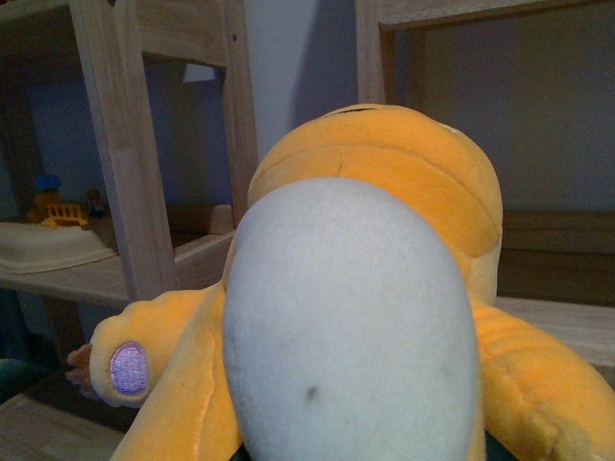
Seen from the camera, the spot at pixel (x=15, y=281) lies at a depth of 58.9 centimeters.
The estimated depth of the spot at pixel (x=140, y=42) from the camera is 44.1 centimeters.
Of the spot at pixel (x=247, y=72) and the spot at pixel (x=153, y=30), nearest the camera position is the spot at pixel (x=153, y=30).
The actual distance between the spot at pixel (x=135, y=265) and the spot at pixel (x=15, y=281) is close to 28.6 centimeters.
